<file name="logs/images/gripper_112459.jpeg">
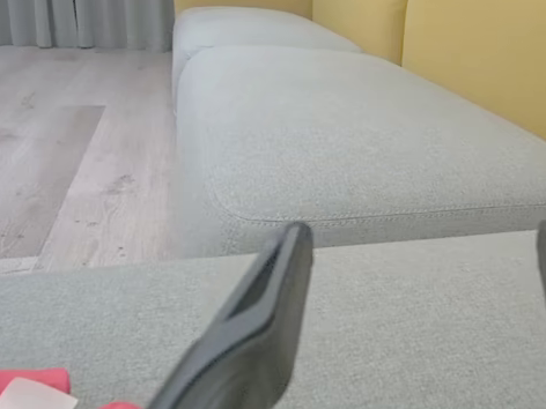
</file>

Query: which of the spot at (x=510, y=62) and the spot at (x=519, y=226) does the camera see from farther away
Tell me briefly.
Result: The spot at (x=510, y=62), by depth.
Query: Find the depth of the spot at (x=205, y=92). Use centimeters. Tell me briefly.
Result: Depth: 108.7 cm.
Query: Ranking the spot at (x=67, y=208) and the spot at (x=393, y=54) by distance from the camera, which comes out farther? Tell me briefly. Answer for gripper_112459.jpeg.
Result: My answer is the spot at (x=393, y=54).
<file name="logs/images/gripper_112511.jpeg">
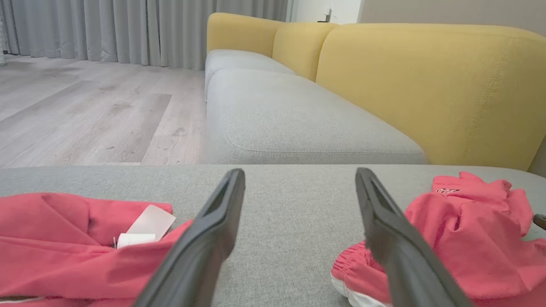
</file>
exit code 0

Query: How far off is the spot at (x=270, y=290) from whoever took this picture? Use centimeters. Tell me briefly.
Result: 21.7 cm from the camera.
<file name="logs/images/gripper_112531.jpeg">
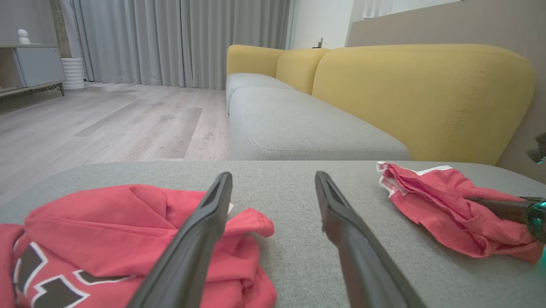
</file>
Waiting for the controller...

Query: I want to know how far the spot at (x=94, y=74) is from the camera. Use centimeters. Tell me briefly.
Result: Roughly 295.5 cm from the viewpoint.
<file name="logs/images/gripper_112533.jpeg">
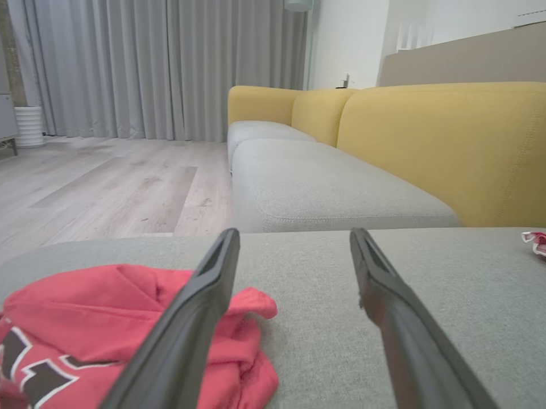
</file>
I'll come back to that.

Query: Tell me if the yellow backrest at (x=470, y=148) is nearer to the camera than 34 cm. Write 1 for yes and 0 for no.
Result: 0
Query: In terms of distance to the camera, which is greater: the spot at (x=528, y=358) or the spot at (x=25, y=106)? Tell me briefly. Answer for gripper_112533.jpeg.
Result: The spot at (x=25, y=106), by depth.
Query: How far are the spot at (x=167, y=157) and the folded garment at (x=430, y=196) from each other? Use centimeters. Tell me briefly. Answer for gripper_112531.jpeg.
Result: approx 120.1 cm
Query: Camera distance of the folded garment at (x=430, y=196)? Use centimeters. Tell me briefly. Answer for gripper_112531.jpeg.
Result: About 24.5 cm.
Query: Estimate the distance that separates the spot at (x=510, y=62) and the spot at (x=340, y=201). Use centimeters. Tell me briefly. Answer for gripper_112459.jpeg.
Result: Close to 64.3 cm.
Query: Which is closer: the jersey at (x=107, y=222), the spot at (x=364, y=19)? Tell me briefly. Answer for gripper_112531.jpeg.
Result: Looks like the jersey at (x=107, y=222).
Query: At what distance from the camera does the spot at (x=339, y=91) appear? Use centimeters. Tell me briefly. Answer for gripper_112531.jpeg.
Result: The spot at (x=339, y=91) sits about 122.7 cm away.
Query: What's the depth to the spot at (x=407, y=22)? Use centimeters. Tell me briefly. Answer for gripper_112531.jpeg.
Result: The camera is 113.0 cm from the spot at (x=407, y=22).
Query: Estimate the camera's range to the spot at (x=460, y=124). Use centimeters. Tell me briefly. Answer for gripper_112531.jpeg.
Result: 61.0 cm, roughly.
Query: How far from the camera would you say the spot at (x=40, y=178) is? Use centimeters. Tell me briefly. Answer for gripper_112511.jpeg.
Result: 35.6 cm from the camera.
